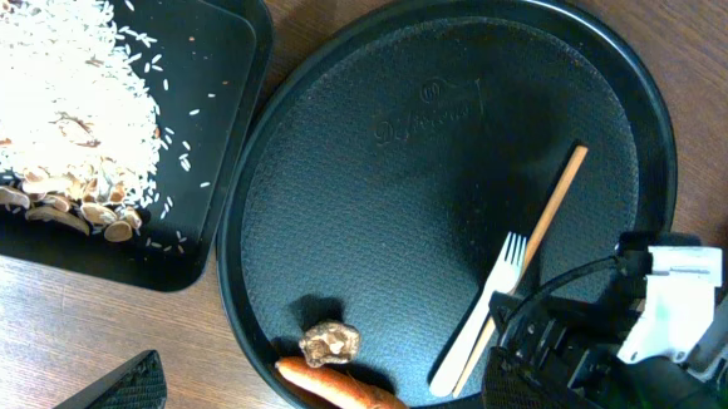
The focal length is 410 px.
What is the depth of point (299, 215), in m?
0.299
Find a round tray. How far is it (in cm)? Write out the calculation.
Location: (419, 129)
Endpoints: (265, 379), (600, 24)
Apparent size = √((600 - 265)² + (379 - 24)²) = 488 px
Real size ≈ 35.1 cm
Depth = focal length × real size / apparent size = 410 × 35.1 / 488 = 29.5 cm
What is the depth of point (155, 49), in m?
0.250
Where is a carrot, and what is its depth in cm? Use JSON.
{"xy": [358, 397], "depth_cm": 33.2}
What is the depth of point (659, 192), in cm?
33.3
